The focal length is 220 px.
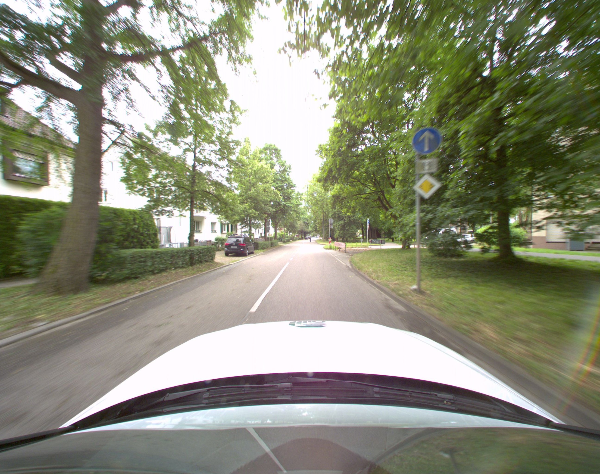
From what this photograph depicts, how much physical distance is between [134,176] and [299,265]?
25.6 feet

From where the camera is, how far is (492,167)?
7437 mm

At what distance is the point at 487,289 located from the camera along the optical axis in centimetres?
493

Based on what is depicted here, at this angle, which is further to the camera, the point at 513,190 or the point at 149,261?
the point at 149,261

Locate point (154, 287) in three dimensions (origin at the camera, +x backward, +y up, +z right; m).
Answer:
(-6.66, -1.51, -4.43)

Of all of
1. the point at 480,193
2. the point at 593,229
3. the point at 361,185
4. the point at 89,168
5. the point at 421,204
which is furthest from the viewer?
the point at 361,185

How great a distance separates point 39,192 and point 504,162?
70.2 ft

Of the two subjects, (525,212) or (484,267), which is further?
(525,212)

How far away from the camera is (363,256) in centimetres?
1415

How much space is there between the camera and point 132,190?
8.43 meters

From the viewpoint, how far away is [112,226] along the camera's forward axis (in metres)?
6.80

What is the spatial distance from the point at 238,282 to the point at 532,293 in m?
7.55

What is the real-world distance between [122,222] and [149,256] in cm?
128

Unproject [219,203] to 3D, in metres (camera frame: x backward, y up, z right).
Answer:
(-13.83, 1.93, -5.22)

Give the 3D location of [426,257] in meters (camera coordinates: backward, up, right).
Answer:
(-11.36, -1.10, 6.19)

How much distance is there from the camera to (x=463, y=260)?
388 inches

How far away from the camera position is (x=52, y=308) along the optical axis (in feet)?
14.2

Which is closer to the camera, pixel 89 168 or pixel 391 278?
pixel 89 168

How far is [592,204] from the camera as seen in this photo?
361 cm

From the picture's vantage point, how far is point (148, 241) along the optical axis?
43.6 feet

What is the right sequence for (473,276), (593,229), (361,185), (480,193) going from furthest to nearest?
(361,185) > (473,276) > (480,193) > (593,229)

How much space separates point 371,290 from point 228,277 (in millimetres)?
5219

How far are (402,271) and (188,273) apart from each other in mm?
8097
